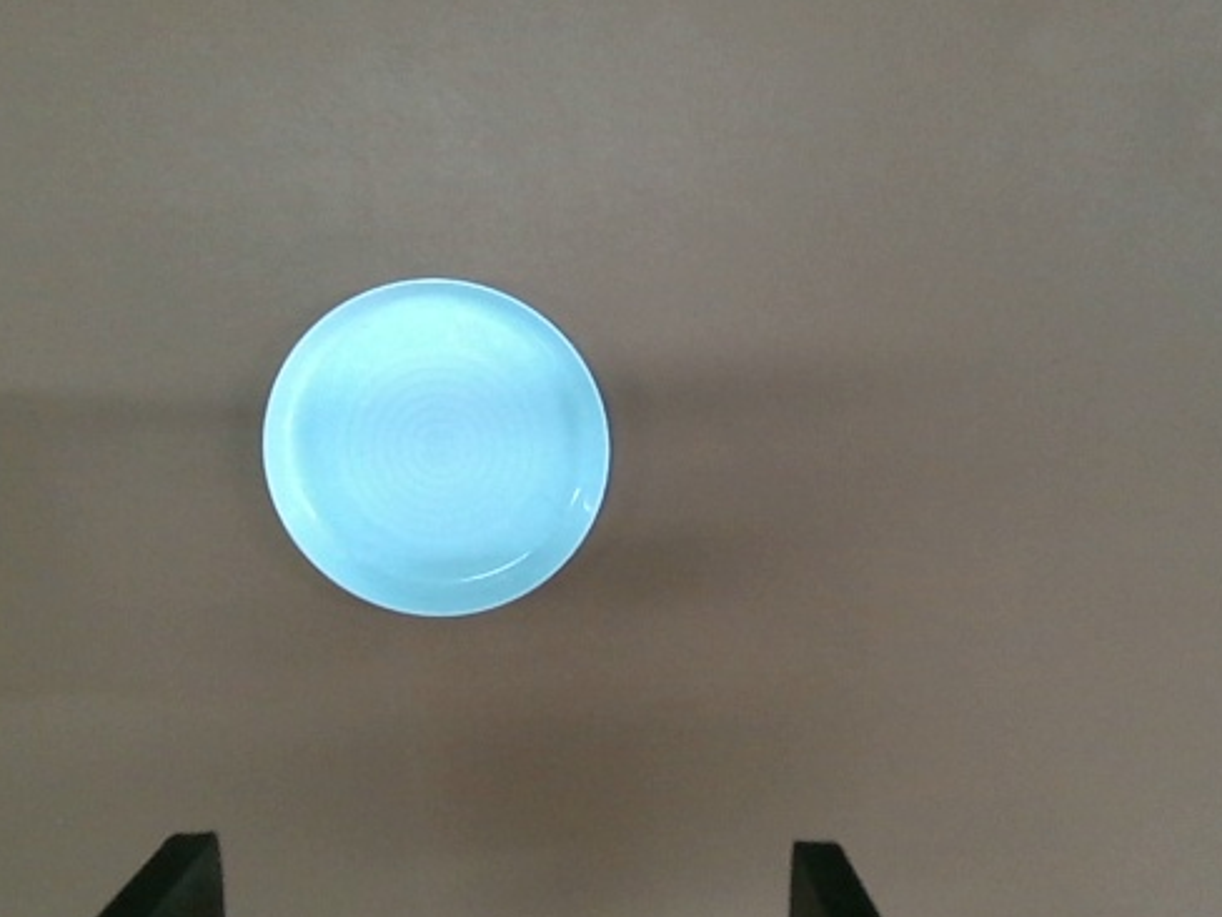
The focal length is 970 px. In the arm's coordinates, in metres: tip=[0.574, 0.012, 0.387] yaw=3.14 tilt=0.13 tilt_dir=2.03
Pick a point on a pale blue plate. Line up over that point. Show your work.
Pale blue plate: at (436, 447)
Where the gripper would land: (512, 458)
Gap right in the picture ≈ -0.042 m
Gap up in the picture ≈ 0.008 m
Picture right, in the arm's axes = (cos(yaw), sin(yaw)) = (cos(3.14), sin(3.14)) = (-1.000, 0.002)
Picture up, in the arm's axes = (-sin(yaw), cos(yaw)) = (-0.002, -1.000)
Move = gap right × picture right + gap up × picture up = -0.042 × (-1.000, 0.002) + 0.008 × (-0.002, -1.000) = (0.042, -0.008) m
New position = tip + move = (0.574, 0.012) + (0.042, -0.008) = (0.616, 0.004) m
Length of the move = √(0.042² + (-0.008)²) = 0.043 m
Lined up before moving (within 0.02 m)? 0.043 ≥ 0.02, so no
